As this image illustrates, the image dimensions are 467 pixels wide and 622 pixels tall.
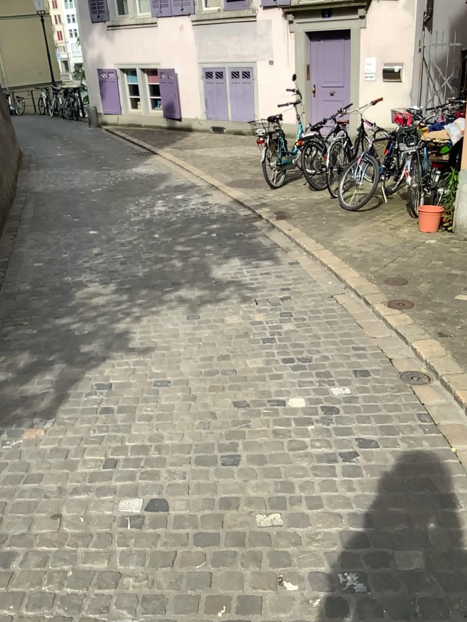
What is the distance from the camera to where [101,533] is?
230 cm

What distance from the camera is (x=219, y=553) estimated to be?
86.1 inches

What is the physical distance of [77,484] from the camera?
2.59 metres

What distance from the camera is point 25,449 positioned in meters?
2.86

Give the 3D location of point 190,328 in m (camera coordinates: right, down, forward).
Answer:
(-0.29, 0.12, 4.22)

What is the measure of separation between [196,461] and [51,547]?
0.74 metres

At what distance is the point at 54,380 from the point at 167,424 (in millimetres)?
868

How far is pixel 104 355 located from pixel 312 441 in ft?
5.18

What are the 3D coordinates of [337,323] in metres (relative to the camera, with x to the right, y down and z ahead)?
(0.71, 0.08, 4.22)

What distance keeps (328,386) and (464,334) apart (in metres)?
1.03

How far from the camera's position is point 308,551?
2.19m

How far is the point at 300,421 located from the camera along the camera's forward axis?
3060mm

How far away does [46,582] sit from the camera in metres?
2.06

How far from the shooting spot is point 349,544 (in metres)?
2.22

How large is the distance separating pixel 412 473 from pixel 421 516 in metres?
0.29

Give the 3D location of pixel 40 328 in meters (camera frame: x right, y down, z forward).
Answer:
(-1.35, 0.13, 4.32)

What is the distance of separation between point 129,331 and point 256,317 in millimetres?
893

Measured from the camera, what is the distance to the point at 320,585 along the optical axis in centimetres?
203
